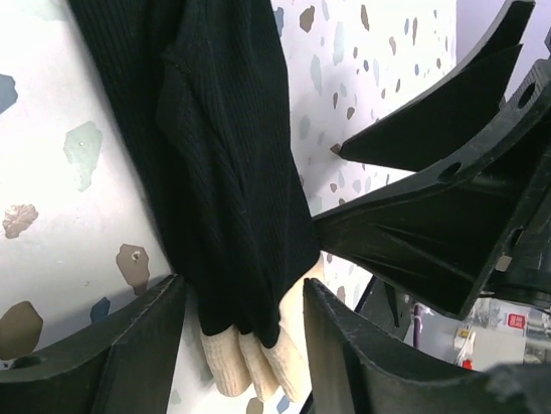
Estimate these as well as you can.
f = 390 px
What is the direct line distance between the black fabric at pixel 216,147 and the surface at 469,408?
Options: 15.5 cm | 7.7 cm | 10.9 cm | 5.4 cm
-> 10.9 cm
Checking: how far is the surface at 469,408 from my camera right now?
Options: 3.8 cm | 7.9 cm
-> 3.8 cm
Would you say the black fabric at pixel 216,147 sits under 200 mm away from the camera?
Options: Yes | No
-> Yes
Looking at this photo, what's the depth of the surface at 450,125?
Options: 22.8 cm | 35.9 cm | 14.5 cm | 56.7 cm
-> 22.8 cm
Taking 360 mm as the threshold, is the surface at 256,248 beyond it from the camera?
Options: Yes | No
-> No
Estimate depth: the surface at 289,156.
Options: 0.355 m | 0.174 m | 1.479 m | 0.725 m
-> 0.174 m
